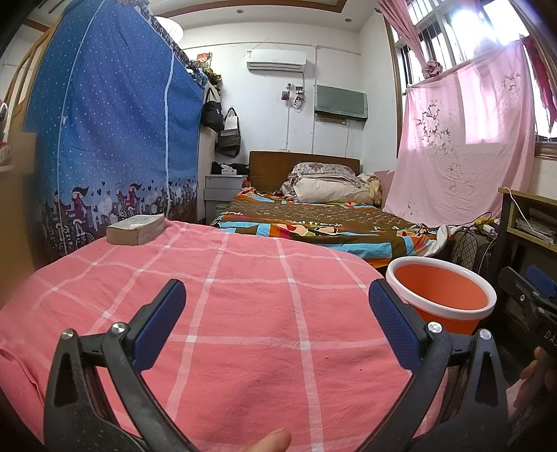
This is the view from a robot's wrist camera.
(1) Is a pink checked bedspread visible?
Solution: yes
(2) Camera-to-point at (362, 94) range? Don't use digits.
Solution: two thousand three hundred forty-six millimetres
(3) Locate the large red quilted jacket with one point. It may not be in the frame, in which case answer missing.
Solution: missing
